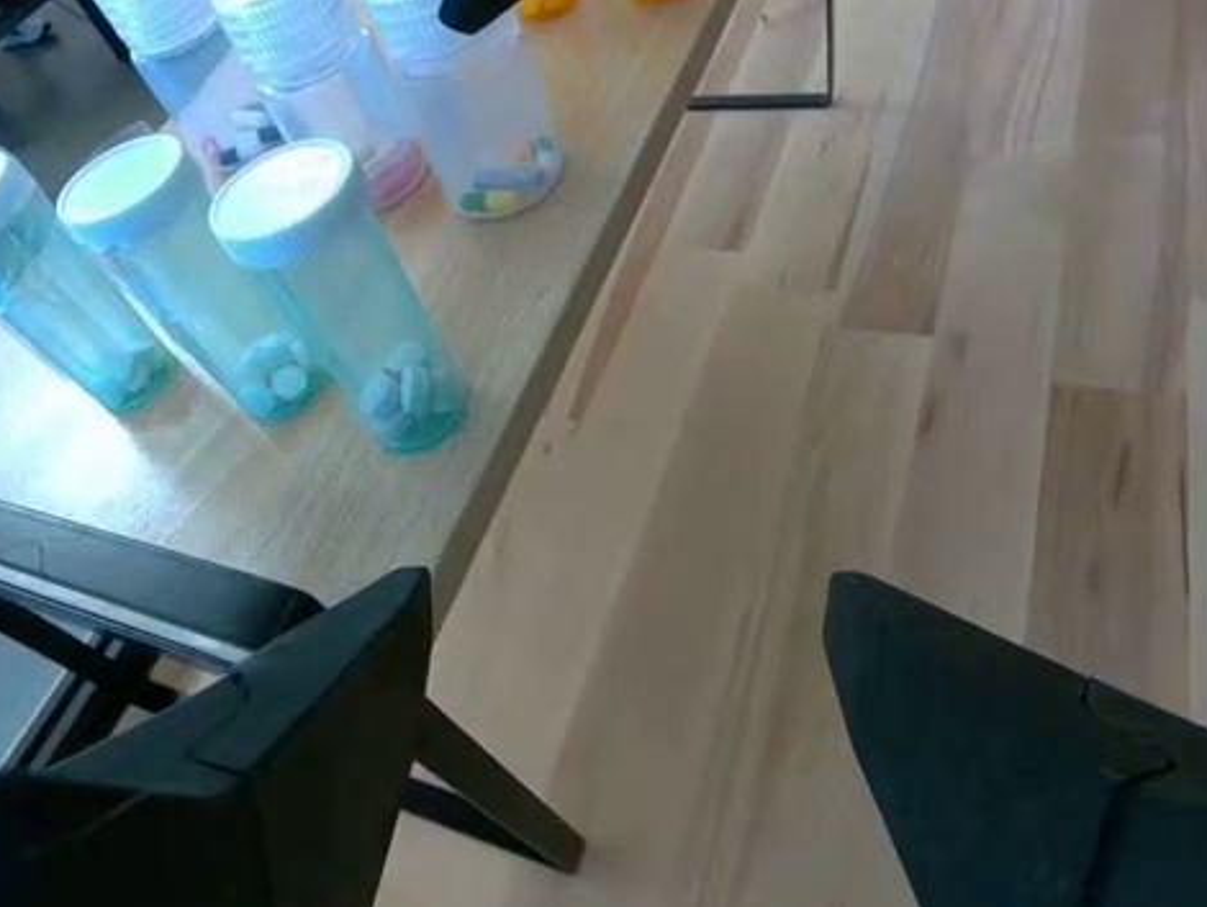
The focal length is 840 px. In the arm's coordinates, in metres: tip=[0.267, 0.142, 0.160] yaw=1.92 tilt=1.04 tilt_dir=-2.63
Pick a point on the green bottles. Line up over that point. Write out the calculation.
Green bottles: at (263, 260)
Spot straight below the gripper: (771, 892)
Offset right in the image ≈ -0.055 m
Offset up in the image ≈ 0.057 m
Image right, in the arm's axes = (cos(yaw), sin(yaw)) = (cos(1.92), sin(1.92)) = (-0.342, 0.940)
Image up, in the arm's axes = (-sin(yaw), cos(yaw)) = (-0.940, -0.342)
Move = offset right * image right + offset up * image up = -0.055 * (-0.342, 0.940) + 0.057 * (-0.940, -0.342) = (-0.035, -0.071) m
New position = tip + move = (0.267, 0.142) + (-0.035, -0.071) = (0.232, 0.071) m
Distance to move = sqrt((-0.035)^2 + (-0.071)^2) = 0.079 m
Lined up to begin with (within 0.02 m)? 0.079 >= 0.02, so no
